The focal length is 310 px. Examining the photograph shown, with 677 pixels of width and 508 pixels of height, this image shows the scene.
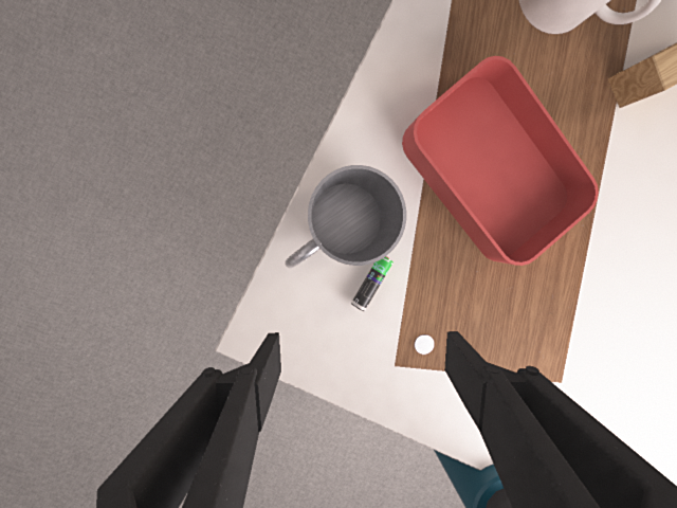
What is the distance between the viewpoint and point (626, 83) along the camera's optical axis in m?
0.348

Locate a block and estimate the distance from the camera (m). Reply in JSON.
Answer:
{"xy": [645, 77], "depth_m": 0.330}

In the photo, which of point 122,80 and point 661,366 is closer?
point 661,366

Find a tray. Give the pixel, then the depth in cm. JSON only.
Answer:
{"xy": [500, 164], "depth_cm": 35.9}

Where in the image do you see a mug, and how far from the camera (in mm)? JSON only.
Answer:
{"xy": [353, 217], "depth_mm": 349}

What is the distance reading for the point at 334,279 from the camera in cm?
35.7

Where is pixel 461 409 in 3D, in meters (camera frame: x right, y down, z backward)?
(0.152, 0.191, -0.383)

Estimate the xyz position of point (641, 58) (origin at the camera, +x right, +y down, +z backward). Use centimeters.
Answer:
(35.7, -23.0, -36.7)

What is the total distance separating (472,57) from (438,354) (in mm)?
343

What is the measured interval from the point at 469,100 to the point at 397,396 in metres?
0.354

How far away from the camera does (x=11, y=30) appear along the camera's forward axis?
2.859ft

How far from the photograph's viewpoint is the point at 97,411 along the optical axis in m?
0.977

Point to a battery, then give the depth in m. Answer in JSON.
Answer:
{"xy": [371, 284], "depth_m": 0.342}

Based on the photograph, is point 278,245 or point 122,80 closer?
point 278,245

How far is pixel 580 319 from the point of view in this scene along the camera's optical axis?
0.387 metres

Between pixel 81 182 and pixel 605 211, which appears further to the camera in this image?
pixel 81 182

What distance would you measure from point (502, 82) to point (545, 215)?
6.24 inches

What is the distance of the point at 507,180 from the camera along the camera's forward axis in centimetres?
36.1

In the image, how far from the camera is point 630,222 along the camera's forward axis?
1.255 ft

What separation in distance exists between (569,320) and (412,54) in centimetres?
36.8

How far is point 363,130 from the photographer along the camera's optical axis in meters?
0.346

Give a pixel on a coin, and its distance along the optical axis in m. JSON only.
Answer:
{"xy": [423, 344], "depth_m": 0.370}
